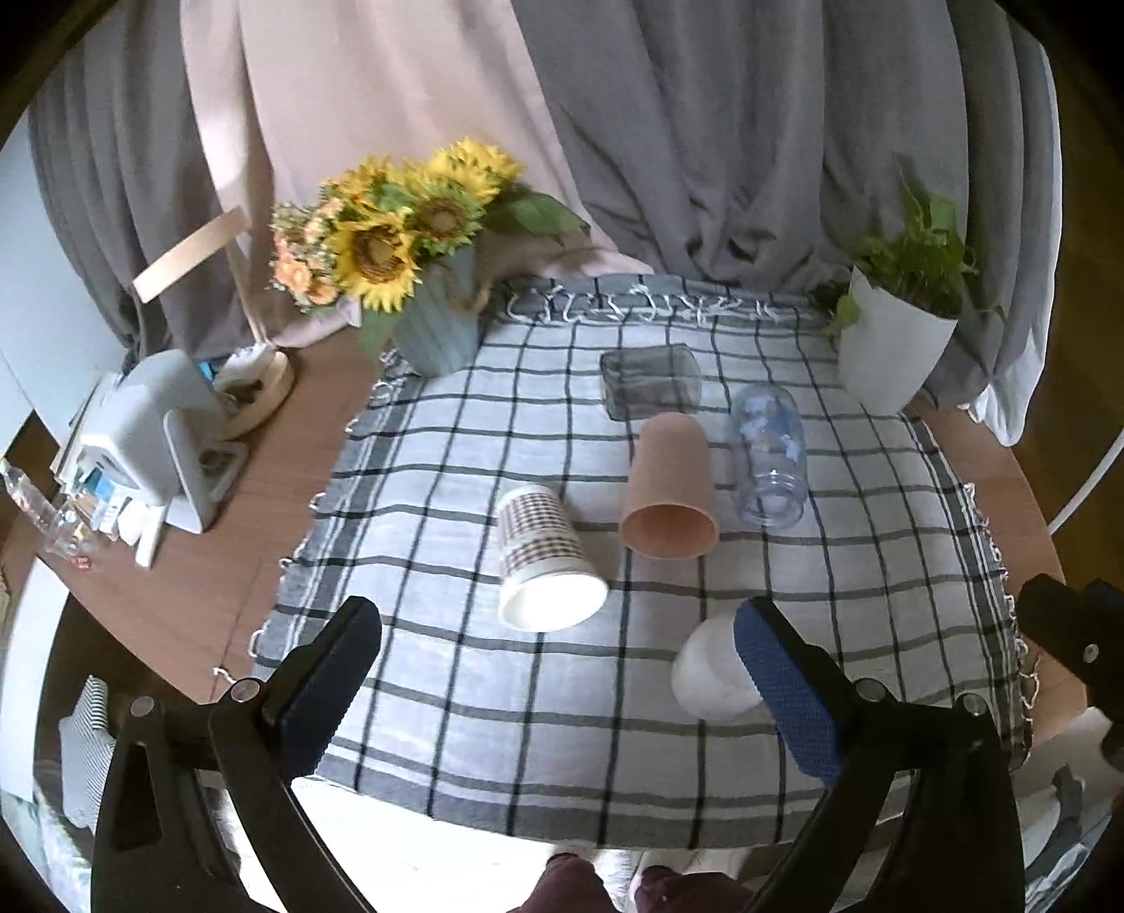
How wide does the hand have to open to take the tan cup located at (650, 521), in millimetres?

I'd say 63 mm.

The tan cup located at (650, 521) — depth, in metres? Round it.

Roughly 0.34 m from the viewpoint.

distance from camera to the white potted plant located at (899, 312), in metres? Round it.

Roughly 0.31 m from the viewpoint.

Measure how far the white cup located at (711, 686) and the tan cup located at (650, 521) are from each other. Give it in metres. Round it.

0.15 m

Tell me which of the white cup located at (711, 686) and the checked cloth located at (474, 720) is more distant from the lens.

The checked cloth is deeper.

